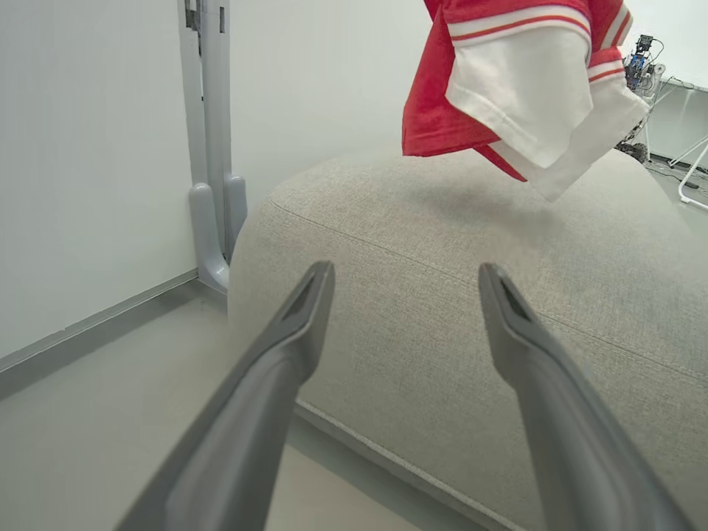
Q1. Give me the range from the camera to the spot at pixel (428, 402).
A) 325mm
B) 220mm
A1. A) 325mm

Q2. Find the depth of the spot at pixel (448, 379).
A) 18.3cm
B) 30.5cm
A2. B) 30.5cm

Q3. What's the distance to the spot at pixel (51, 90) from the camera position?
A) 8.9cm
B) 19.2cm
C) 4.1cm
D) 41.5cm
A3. D) 41.5cm

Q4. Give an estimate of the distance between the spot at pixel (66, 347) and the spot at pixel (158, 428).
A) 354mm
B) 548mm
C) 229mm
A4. C) 229mm

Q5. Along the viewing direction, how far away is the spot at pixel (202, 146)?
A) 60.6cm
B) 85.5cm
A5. A) 60.6cm

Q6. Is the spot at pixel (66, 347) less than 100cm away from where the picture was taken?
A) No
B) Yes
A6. B) Yes

